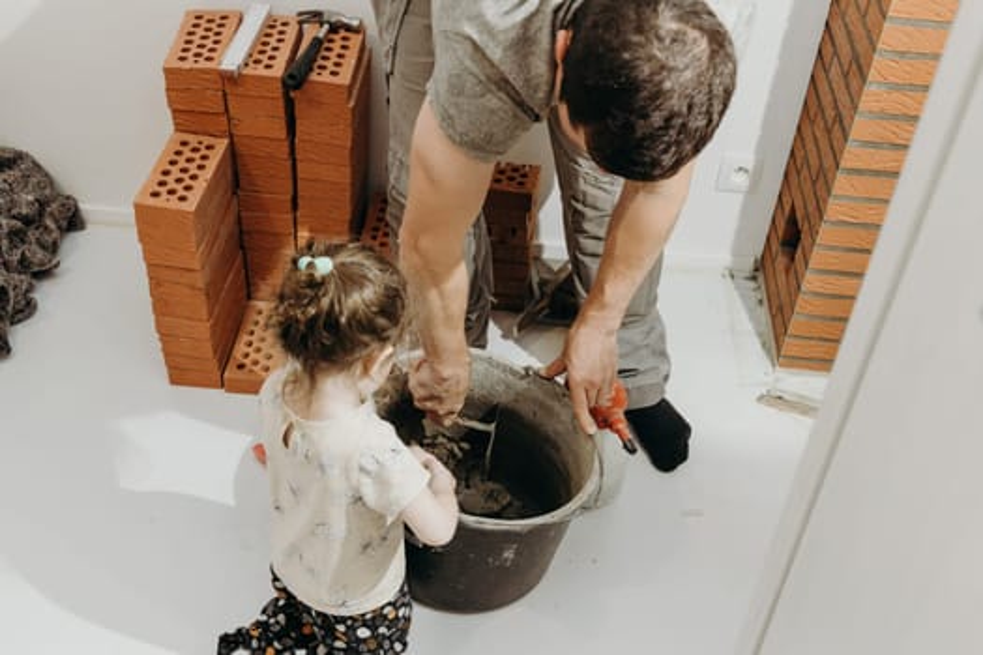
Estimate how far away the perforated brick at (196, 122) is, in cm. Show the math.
Opposite edges: (172, 122), (229, 126)
True size ~ 10.3 cm
Size in the image = sqrt((229 - 172)**2 + (126 - 122)**2) = 57 px
Focal length ~ 1110 px
Depth = focal length * true size / size in the image = 1110 * 10.3 / 57 = 200.6 cm
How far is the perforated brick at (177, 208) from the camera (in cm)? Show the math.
Opposite edges: (207, 136), (160, 265)
True size ~ 23.5 cm
Size in the image = sqrt((207 - 160)**2 + (265 - 136)**2) = 137 px
Depth = focal length * true size / size in the image = 1110 * 23.5 / 137 = 190.4 cm
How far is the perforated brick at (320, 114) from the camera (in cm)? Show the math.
Opposite edges: (363, 51), (363, 139)
True size ~ 15.8 cm
Size in the image = 139 - 51 = 88 px
Depth = focal length * true size / size in the image = 1110 * 15.8 / 88 = 199.3 cm
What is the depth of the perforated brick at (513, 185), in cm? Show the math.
Opposite edges: (490, 186), (539, 186)
True size ~ 9.5 cm
Size in the image = 539 - 490 = 49 px
Depth = focal length * true size / size in the image = 1110 * 9.5 / 49 = 215.2 cm
